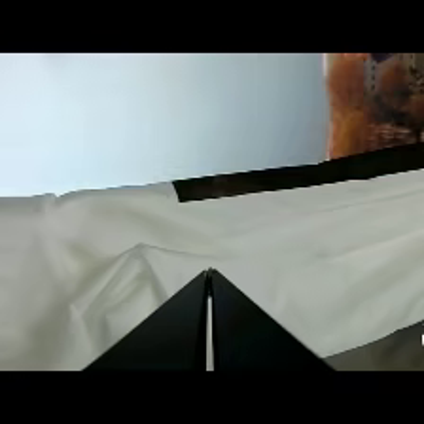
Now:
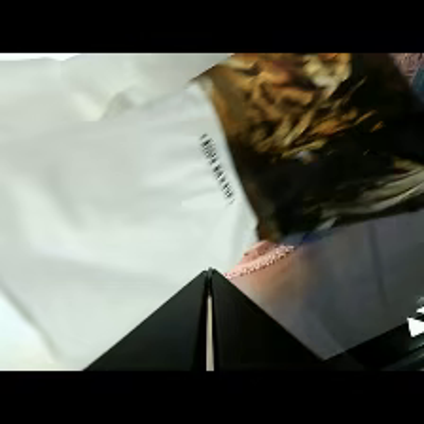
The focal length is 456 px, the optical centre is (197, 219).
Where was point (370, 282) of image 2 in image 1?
out of view
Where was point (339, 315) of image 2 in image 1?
out of view
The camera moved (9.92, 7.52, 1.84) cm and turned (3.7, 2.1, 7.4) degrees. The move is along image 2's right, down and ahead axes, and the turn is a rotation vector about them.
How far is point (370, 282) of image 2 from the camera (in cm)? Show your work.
In image 1: out of view, so can't triangulate
Estimated depth ≈ 46.6 cm
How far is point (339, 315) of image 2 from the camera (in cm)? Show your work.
In image 1: out of view, so can't triangulate
Estimated depth ≈ 45.4 cm
